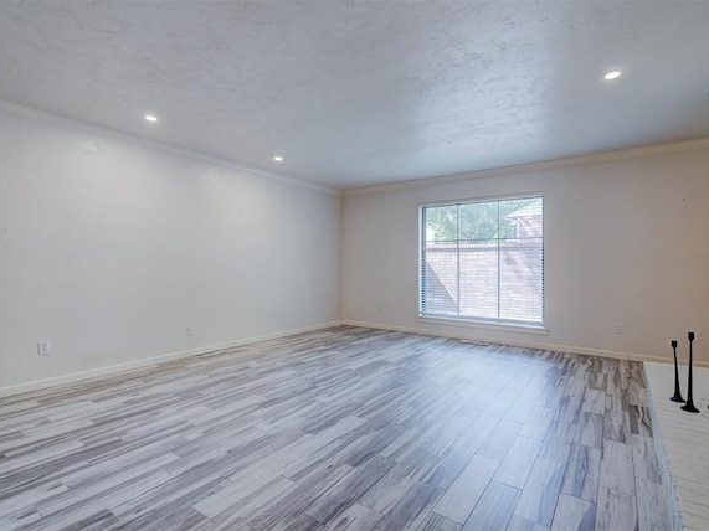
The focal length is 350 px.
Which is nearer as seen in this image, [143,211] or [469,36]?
[469,36]

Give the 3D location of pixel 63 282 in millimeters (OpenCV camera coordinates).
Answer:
(-2975, 172, 3703)

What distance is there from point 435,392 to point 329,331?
10.9 feet

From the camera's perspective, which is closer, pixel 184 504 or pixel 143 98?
pixel 184 504

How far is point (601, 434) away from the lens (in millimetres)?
2448

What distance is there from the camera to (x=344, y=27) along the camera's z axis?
2.18m

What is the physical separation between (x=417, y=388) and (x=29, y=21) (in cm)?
395

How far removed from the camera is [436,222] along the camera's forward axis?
6.15m

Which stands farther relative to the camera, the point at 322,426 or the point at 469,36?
the point at 322,426

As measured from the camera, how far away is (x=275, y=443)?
2.42 m

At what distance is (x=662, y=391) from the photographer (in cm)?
253

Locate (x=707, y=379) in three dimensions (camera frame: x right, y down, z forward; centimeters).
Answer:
(279, 90, 269)

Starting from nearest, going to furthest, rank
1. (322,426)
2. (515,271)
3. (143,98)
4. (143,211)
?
(322,426) < (143,98) < (143,211) < (515,271)

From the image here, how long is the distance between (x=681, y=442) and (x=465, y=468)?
1.15 metres

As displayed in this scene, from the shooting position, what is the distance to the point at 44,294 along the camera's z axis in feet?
11.7

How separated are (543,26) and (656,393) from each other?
265 centimetres

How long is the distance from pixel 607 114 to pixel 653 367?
2.43m

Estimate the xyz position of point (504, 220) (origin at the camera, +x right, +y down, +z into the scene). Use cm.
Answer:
(235, -71, 540)

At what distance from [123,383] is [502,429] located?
3.61m

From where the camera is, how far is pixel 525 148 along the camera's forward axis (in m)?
4.39

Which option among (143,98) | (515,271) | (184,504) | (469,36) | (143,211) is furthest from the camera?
(515,271)

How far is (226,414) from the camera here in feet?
9.46

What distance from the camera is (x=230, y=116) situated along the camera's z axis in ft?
11.7
